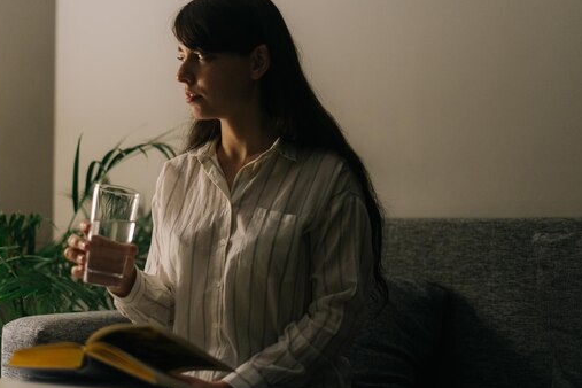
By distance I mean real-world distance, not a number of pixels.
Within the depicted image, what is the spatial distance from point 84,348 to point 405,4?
5.00 feet

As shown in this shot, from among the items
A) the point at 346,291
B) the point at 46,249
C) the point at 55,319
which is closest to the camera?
the point at 346,291

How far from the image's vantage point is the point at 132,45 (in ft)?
9.92

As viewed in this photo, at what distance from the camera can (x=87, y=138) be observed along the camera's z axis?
3.14 meters

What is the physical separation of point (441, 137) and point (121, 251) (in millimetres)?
1176

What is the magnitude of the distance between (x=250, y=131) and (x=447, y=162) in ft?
2.43

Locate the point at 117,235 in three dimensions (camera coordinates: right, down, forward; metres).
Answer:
(-0.25, 0.06, 1.35)

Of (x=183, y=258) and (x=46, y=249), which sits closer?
(x=183, y=258)

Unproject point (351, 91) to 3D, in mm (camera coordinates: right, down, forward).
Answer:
(158, -266, 2483)

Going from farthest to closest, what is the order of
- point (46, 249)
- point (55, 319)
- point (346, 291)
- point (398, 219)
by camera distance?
1. point (46, 249)
2. point (398, 219)
3. point (55, 319)
4. point (346, 291)

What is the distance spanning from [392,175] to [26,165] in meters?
1.31

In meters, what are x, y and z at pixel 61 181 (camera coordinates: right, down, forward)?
(-0.78, -0.04, 3.23)

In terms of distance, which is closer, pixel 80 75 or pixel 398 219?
pixel 398 219

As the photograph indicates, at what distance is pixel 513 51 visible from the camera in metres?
2.24

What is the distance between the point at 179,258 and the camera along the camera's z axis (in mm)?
1680

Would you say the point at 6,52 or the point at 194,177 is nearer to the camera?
the point at 194,177

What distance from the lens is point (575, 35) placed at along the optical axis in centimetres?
216

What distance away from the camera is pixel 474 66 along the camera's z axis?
7.54 feet

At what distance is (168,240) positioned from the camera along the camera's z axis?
1737 mm

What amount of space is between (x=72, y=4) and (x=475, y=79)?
1522 mm

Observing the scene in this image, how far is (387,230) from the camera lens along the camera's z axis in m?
2.22

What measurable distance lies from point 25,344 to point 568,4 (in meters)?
1.39

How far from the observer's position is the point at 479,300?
6.82 ft
